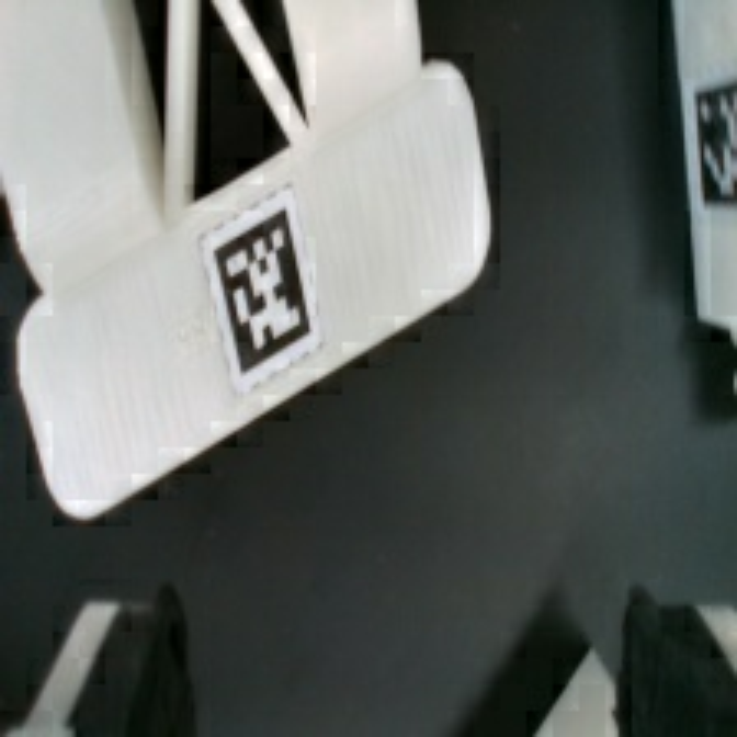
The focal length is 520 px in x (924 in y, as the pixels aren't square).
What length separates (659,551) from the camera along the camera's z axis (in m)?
0.182

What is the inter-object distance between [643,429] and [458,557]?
0.067 meters

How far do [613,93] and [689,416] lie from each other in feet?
0.221

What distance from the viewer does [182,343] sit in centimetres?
13.8

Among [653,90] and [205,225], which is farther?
[653,90]

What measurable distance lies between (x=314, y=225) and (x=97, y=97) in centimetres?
5.3

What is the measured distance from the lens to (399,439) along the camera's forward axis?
16.9 cm

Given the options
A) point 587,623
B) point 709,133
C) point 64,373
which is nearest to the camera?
point 64,373

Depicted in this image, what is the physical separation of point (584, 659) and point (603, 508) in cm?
3.1

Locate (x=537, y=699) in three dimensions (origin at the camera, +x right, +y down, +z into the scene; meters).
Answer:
(0.057, 0.066, 0.182)

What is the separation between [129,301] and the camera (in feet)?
0.443

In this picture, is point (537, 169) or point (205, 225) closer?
point (205, 225)

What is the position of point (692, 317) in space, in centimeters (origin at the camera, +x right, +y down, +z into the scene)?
(10.7, -0.9, 17.4)

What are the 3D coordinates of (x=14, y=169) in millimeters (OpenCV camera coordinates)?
(-84, -25, 121)

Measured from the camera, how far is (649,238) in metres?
0.170

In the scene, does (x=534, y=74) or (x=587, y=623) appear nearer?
(x=534, y=74)

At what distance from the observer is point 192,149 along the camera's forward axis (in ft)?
0.455

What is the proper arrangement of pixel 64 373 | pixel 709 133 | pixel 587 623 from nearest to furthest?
pixel 64 373
pixel 709 133
pixel 587 623

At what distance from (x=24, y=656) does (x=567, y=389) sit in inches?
7.12

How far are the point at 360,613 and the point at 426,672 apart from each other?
26 millimetres

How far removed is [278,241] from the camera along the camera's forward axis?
138 mm

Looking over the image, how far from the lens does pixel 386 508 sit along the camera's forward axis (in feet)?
0.559

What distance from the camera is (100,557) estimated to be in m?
0.163
